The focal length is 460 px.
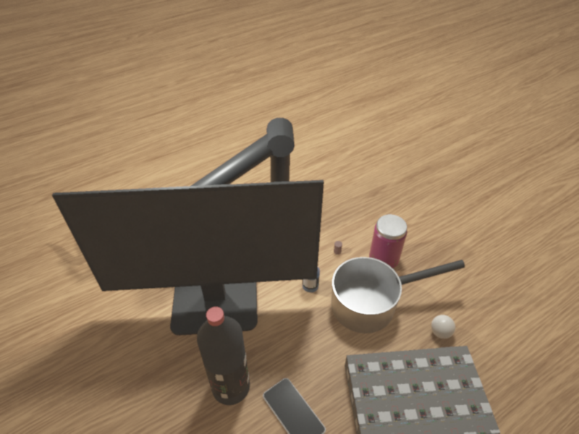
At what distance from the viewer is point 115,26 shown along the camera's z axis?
2.343m

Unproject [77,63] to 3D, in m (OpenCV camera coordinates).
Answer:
(-0.966, -0.700, 2.081)

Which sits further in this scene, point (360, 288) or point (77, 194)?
point (360, 288)

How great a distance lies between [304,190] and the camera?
919mm

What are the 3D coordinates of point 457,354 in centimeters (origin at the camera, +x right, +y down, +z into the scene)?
(38.5, 31.5, 104.6)

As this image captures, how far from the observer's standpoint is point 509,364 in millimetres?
1087

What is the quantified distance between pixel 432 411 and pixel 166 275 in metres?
0.663

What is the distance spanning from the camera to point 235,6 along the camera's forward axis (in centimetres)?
251.0

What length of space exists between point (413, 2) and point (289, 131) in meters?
1.897

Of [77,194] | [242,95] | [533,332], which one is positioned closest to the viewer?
[77,194]

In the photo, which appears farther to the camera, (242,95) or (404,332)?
(242,95)

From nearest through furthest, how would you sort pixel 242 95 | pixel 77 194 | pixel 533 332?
1. pixel 77 194
2. pixel 533 332
3. pixel 242 95

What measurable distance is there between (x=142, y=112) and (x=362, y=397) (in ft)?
4.492

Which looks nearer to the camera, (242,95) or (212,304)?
(212,304)

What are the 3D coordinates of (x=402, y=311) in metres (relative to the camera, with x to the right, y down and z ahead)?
(0.292, 0.245, 1.188)

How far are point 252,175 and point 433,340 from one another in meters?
0.780

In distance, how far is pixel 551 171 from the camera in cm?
156.6

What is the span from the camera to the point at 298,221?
98.5 centimetres

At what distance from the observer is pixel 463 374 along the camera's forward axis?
3.328 ft

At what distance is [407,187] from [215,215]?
0.784 m

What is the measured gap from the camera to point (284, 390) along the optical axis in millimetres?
1037

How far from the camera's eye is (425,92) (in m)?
1.913

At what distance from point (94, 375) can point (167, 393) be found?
18.4 cm
